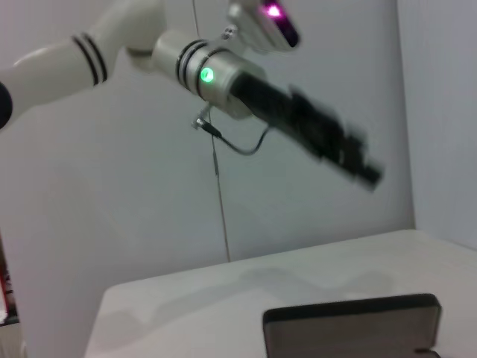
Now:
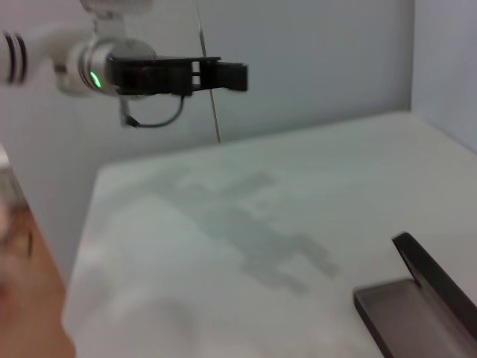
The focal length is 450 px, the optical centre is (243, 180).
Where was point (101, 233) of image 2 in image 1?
[109, 336]
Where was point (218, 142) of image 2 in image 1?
[228, 260]
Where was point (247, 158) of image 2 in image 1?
[260, 269]
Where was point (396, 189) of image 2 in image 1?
[420, 288]
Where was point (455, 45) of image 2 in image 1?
[450, 159]
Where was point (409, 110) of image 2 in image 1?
[414, 229]
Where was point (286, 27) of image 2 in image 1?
[292, 150]
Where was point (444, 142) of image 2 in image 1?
[457, 251]
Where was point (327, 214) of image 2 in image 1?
hidden
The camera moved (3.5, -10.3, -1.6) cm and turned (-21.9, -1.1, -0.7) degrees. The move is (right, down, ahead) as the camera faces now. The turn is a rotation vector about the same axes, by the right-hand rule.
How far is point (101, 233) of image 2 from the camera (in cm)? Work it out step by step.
Match in image 1: (109, 336)
Lens distortion: small
Without the rotation = (109, 336) rotated by (21.9, 1.1, 0.7) degrees = (125, 156)
Shift in y = 156 - 233 = -77 px
Pixels from centre = 156 - 180 = -24 px
Depth = (focal length × move down - pixels from centre × move ahead) / shift = (450 × (-10.3) - (-24) × (-1.6)) / (-77) = (-4635 - 38.4) / (-77) = -4673.4 / (-77) = 60.7 cm
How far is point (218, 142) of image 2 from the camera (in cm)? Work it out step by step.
Match in image 1: (228, 260)
Lens distortion: small
Without the rotation = (228, 260) rotated by (21.9, 1.1, 0.7) degrees = (237, 86)
Shift in y = 86 - 142 = -56 px
Pixels from centre = 86 - 180 = -94 px
Depth = (focal length × move down - pixels from centre × move ahead) / shift = (450 × (-10.3) - (-94) × (-1.6)) / (-56) = (-4635 - 150.4) / (-56) = -4785.4 / (-56) = 85.5 cm
